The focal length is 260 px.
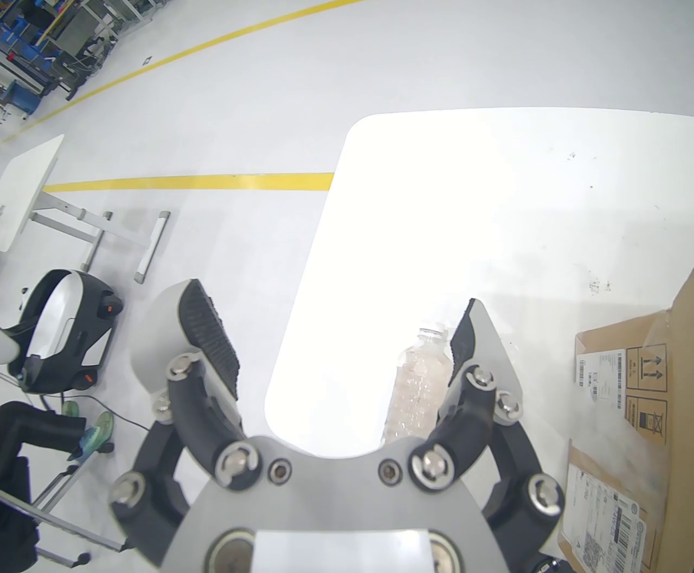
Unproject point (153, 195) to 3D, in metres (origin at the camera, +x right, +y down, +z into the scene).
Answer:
(-1.260, -0.639, 1.710)

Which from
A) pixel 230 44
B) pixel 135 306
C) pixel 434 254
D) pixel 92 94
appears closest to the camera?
pixel 434 254

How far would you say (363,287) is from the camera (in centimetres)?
40.9

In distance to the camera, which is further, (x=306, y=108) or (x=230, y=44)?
(x=230, y=44)

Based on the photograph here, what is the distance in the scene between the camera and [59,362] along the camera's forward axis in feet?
4.15

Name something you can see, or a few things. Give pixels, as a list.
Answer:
- clear bottle [414,380]

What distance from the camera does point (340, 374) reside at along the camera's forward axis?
1.272 ft

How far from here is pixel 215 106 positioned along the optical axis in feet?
5.83

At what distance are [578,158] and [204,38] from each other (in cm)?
322.9

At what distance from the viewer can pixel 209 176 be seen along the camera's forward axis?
1562 millimetres

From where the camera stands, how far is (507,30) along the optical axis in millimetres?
1187

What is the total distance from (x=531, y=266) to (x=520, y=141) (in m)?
0.20

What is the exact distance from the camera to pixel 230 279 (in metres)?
1.28

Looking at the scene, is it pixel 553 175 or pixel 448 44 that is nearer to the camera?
pixel 553 175

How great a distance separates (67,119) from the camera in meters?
2.94

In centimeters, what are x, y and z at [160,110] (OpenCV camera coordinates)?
(-148.4, -148.7, 204.7)

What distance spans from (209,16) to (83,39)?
2351 mm

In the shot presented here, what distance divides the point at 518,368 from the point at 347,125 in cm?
139.5
